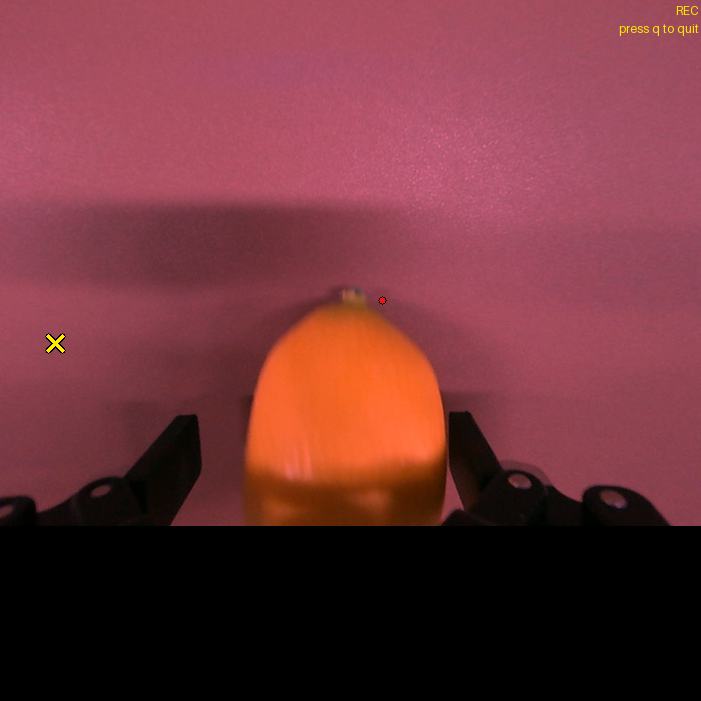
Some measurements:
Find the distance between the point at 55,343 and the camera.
15.5 centimeters
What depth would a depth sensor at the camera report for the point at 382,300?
15.4 centimeters
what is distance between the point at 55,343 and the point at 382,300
12.2 centimeters
